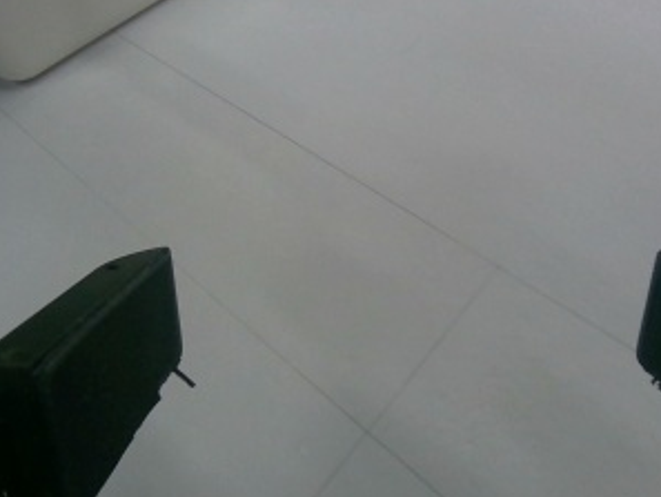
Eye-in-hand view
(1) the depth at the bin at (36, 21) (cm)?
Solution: 31.2 centimetres
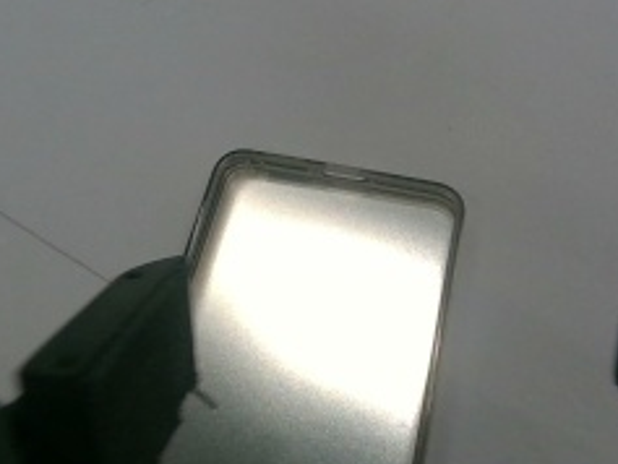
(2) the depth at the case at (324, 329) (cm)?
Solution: 16.7 centimetres
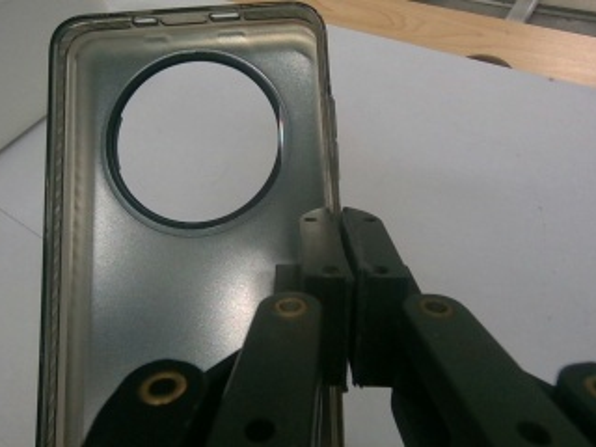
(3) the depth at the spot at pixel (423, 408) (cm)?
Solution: 6.4 centimetres
